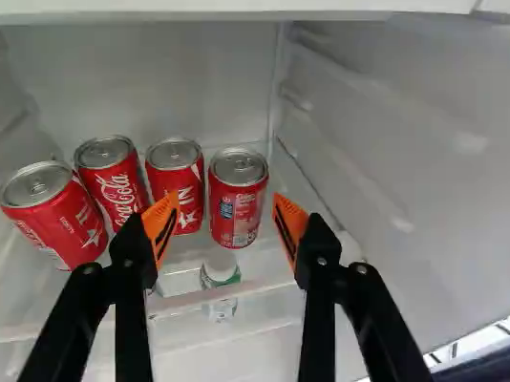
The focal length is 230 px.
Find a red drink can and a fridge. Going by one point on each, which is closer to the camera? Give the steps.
Red drink can: pixel (239, 201), depth ≈ 20.2 cm
Fridge: pixel (140, 77), depth ≈ 34.1 cm
Compare the depths: 20.2 < 34.1
Closer: red drink can
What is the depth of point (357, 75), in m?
0.23
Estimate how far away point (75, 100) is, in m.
0.34
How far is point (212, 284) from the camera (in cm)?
27.7
